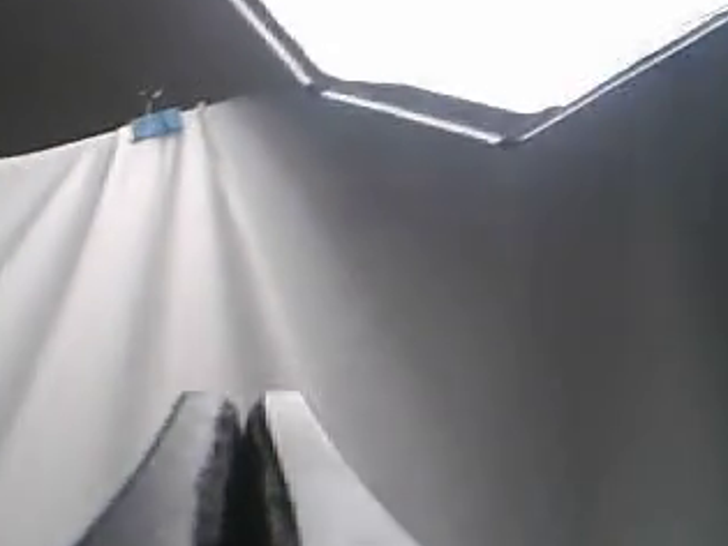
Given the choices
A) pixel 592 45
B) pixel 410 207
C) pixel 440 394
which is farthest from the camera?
pixel 410 207

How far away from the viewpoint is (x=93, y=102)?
226.0 centimetres

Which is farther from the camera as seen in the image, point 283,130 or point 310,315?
point 283,130

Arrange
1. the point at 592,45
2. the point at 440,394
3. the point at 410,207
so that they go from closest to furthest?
the point at 592,45 < the point at 440,394 < the point at 410,207

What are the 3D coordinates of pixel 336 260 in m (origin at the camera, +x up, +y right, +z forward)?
(0.008, -0.017, 0.701)

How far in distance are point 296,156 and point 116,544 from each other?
2.171 feet

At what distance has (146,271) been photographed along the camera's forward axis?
2.243 feet

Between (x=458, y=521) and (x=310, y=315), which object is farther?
(x=310, y=315)

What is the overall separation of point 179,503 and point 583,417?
55.2cm

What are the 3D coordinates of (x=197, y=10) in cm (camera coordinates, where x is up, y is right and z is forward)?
(53.1, -33.4, 226.1)

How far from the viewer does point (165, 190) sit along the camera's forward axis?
71.7 cm

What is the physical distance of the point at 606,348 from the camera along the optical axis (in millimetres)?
634

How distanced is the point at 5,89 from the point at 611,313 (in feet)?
6.147

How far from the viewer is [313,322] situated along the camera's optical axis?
66.7 cm

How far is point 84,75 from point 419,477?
1821 millimetres

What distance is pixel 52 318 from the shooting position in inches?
26.48

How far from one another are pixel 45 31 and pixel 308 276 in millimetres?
1756

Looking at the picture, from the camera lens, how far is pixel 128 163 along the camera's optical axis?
736 mm

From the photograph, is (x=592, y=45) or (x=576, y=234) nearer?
(x=592, y=45)

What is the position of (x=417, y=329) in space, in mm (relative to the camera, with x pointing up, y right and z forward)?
(-33, 30, 671)

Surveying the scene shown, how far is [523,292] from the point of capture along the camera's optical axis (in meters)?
0.671

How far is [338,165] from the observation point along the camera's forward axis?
0.730 m

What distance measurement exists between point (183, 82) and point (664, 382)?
1783 mm
